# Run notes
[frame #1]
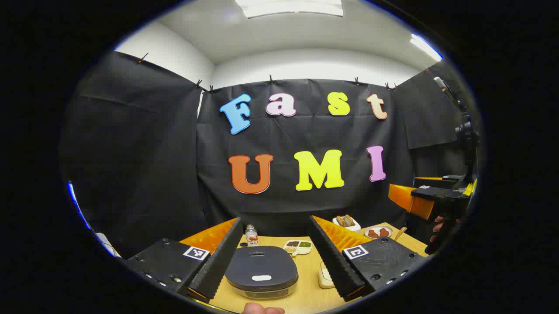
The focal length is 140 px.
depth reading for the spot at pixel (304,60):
114.7 centimeters.
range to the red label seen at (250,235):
57.8 centimeters.
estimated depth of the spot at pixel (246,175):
89.8 centimeters.
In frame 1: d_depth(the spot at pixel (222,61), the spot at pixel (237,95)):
38.2 centimeters.
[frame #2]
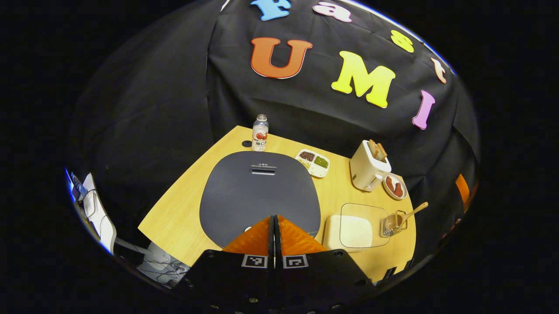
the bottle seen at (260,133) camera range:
50.5 centimeters.
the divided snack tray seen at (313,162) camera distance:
58.5 centimeters.
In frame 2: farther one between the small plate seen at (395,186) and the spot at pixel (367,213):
The small plate seen at (395,186).
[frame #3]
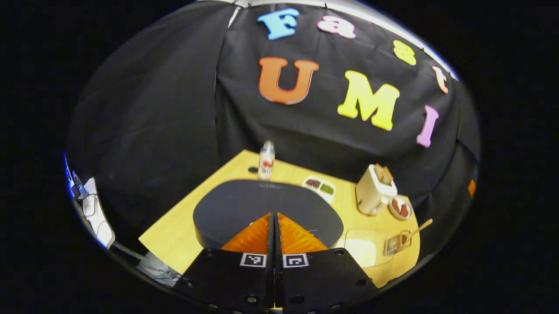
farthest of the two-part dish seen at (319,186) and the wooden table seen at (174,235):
The two-part dish.
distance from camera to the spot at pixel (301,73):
55.4 centimeters.
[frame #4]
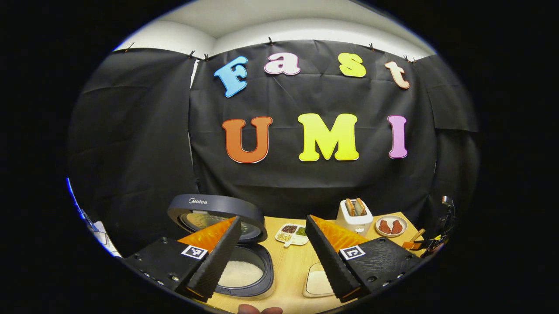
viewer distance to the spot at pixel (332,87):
63.5 centimeters.
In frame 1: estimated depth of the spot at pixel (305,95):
91.5 centimeters.
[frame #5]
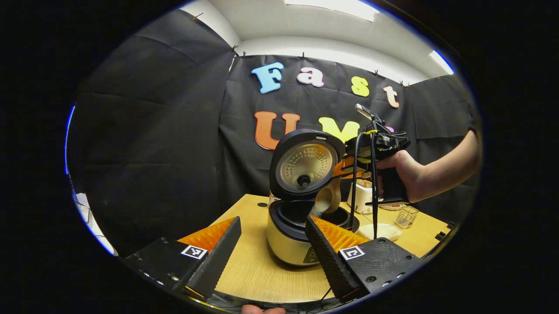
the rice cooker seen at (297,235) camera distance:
22.8 centimeters.
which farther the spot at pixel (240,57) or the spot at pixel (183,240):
The spot at pixel (240,57).
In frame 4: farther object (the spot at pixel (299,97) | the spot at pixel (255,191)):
The spot at pixel (255,191).
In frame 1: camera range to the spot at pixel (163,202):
59.4 centimeters.
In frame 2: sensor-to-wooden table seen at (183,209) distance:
33.4 centimeters.
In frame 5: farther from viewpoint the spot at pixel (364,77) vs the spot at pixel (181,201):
The spot at pixel (364,77).
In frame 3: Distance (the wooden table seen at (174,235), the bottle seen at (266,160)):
45.1 centimeters.
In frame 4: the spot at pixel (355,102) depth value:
62.6 centimeters.
